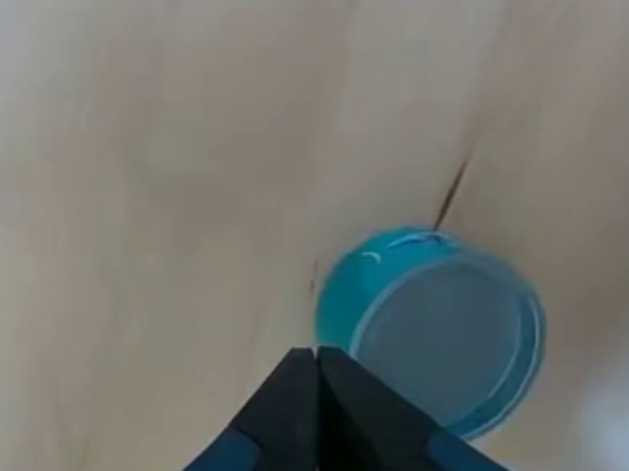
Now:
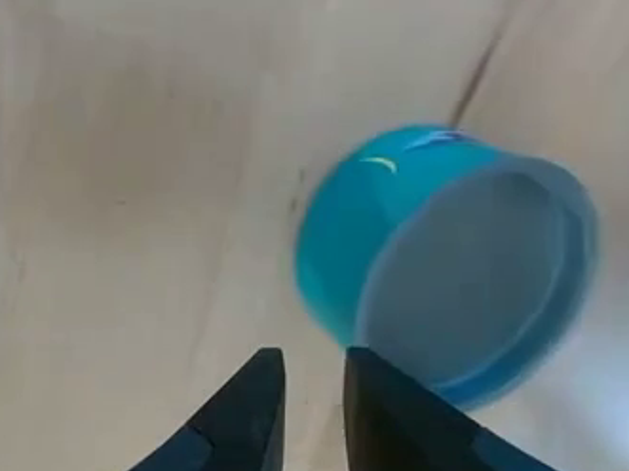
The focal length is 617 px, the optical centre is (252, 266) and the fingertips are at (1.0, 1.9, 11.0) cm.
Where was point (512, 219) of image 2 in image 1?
[471, 297]
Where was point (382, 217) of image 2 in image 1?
[365, 293]
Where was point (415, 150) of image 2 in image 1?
[393, 248]
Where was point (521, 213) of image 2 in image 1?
[479, 292]
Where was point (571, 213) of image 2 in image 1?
[520, 297]
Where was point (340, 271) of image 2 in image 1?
[339, 333]
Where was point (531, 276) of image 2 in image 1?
[495, 342]
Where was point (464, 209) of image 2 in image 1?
[430, 289]
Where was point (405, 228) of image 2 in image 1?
[379, 302]
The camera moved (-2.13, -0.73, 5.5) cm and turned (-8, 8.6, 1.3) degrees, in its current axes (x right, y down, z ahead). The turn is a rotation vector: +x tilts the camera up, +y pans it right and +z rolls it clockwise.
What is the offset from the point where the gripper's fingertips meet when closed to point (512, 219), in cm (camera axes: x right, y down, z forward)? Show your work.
In image 1: (471, 297)
Lens distortion: small
With the camera's turn undone = (471, 297) rotated by (8, -8.6, -1.3) degrees = (371, 207)
Shift in x = 371 - 512 = -141 px
Pixels from centre = 371 - 252 = 119 px
Depth = (focal length * move right - pixels from centre * move ahead) / shift = (617 * (-2.13) - 119 * 5.5) / (-141) = (-1314.21 - 654.5) / (-141) = -1968.71 / (-141) = 14.0 cm
Right of the camera = (x - centre x) * depth / focal length = (512 - 252) * 14.0 / 617 = 5.9 cm
Down from the camera = (y - centre y) * depth / focal length = (219 - 266) * 14.0 / 617 = -1.1 cm
Offset = (right, down, depth) - fingertips = (5.9, -1.1, 14.0) - (1.0, 1.9, 11.0) = (4.9, -3.0, 3.0) cm
Would closing now pinch that exact spot? no
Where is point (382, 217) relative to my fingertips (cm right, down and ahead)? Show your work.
In image 1: (365, 293)
Lens distortion: small
With the camera's turn undone = (365, 293) rotated by (8, -8.6, -1.3) degrees = (271, 205)
Shift in x = 271 - 382 = -111 px
Pixels from centre = 271 - 252 = 19 px
Depth = (focal length * move right - pixels from centre * move ahead) / shift = (617 * (-2.13) - 19 * 5.5) / (-111) = (-1314.21 - 104.5) / (-111) = -1418.71 / (-111) = 12.8 cm
Right of the camera = (x - centre x) * depth / focal length = (382 - 252) * 12.8 / 617 = 2.7 cm
Down from the camera = (y - centre y) * depth / focal length = (217 - 266) * 12.8 / 617 = -1.0 cm
Offset = (right, down, depth) - fingertips = (2.7, -1.0, 12.8) - (1.0, 1.9, 11.0) = (1.7, -2.9, 1.8) cm
Would closing now pinch that exact spot? no
